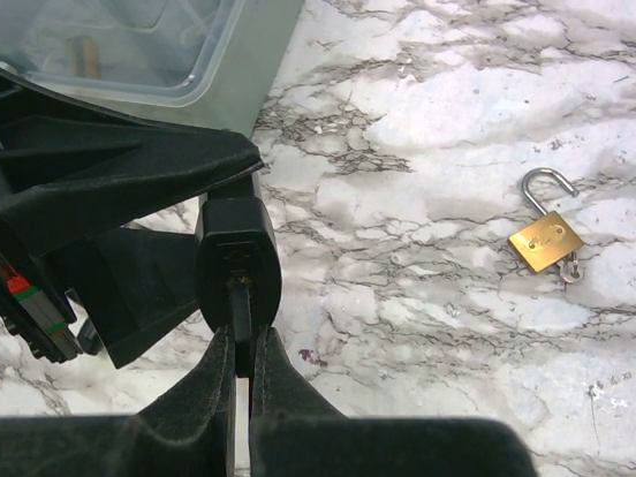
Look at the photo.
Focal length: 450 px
(1) From the wrist camera's view, which side of the brass padlock at 547,242 faces away from the gripper: left or right?
Solution: right
(2) Would the brass padlock at 547,242 be in the half of this photo touching the neighbouring image if the neighbour went on the left?
Solution: no
